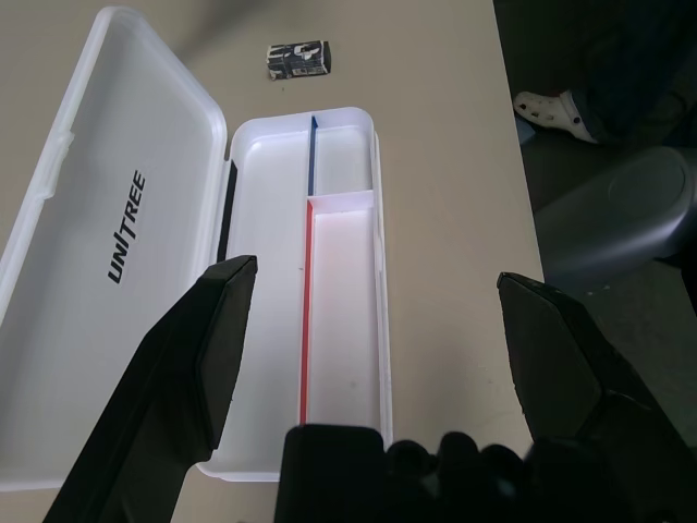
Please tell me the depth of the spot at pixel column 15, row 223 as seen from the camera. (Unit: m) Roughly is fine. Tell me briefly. 0.14m, roughly.
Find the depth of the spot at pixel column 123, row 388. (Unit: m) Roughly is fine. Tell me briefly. Somewhere near 0.08m.
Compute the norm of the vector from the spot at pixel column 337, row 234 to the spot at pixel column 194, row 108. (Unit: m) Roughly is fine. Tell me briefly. Roughly 0.11m.
